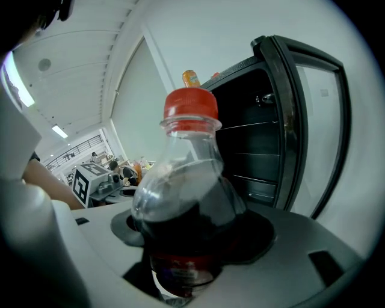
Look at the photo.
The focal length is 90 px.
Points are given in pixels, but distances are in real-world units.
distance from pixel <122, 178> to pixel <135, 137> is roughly 1.1 m
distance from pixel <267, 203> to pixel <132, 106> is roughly 2.5 m
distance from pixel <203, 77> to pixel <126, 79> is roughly 1.8 m
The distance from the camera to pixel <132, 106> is 1.5 m.
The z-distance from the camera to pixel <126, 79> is 1.3 m.
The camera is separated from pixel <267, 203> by 0.6 m.
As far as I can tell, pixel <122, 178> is 1.4 m from the camera.
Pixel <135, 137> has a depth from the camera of 2.0 m.
